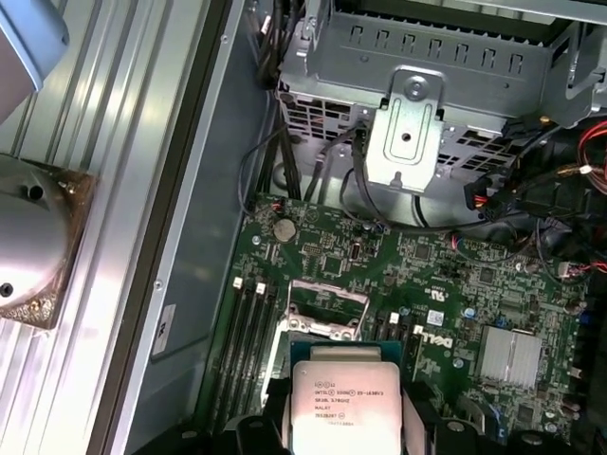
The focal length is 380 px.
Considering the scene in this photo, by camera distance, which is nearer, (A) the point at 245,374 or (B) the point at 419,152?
(B) the point at 419,152

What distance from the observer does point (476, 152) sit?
0.297 meters

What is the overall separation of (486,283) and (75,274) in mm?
384

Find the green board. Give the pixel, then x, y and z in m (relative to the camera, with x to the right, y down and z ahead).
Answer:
[378, 261], at (0.067, 0.026, 0.332)

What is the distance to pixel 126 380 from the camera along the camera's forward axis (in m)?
0.186

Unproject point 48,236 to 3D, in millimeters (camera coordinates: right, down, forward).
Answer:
(-233, 4, 340)

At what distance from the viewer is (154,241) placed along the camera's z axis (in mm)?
193

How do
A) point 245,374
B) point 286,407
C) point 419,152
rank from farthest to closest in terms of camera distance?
point 245,374 > point 419,152 > point 286,407

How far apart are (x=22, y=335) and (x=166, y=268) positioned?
10.96 inches

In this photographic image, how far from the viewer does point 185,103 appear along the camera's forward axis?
0.654ft

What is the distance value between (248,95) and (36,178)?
230 millimetres

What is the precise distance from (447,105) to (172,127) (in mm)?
256

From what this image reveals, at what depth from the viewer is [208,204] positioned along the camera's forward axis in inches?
9.68

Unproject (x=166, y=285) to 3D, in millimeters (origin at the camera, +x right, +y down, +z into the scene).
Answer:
(-70, 27, 191)

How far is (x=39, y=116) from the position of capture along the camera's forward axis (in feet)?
1.260

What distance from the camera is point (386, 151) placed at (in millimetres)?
259

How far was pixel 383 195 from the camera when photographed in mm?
351

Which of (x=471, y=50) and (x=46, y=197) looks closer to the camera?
(x=471, y=50)
